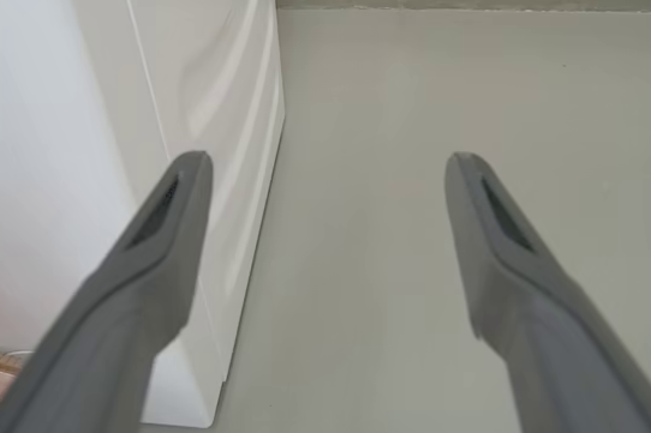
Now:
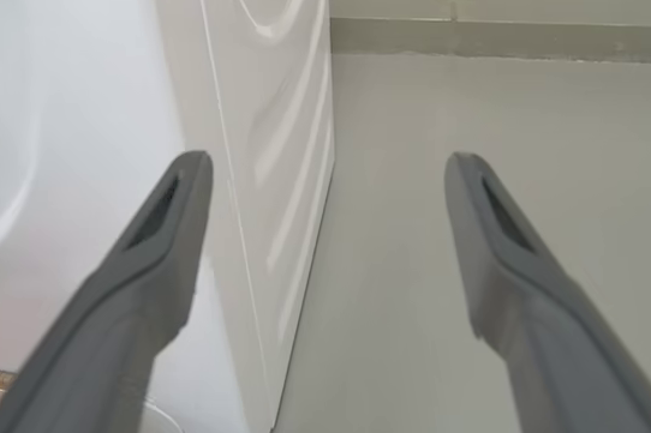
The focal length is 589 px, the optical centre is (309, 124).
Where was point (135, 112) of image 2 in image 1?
[40, 55]
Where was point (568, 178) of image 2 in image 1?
[516, 126]
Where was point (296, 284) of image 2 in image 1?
[244, 240]
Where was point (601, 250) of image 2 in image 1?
[547, 194]
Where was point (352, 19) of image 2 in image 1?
out of view
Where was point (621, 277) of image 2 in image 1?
[566, 220]
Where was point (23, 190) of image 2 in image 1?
out of view
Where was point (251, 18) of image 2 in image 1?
out of view
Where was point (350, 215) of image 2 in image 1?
[301, 170]
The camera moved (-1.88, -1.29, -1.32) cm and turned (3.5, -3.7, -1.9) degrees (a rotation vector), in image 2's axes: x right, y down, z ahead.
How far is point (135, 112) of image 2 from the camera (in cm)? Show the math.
In image 1: (40, 55)
Lens distortion: small
Without the rotation = (40, 55) rotated by (-3.5, 3.7, 1.9) degrees = (88, 85)
Disparity in x = 88 − 135 = -47 px
Pixels from centre = 88 − 309 = -221 px
Depth = (focal length × move right − pixels from centre × move ahead) / disparity = (589 × (-1.88) − (-221) × (-1.32)) / (-47) = (-1107.32 − 291.72) / (-47) = -1399.04 / (-47) = 29.8 cm
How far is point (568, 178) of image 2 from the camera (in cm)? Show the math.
In image 1: (516, 126)
Lens distortion: small
Without the rotation = (516, 126) rotated by (-3.5, 3.7, 1.9) degrees = (560, 170)
Disparity in x = 560 − 568 = -8 px, too small to triangulate
Depth by eye ≈ 85.1 cm
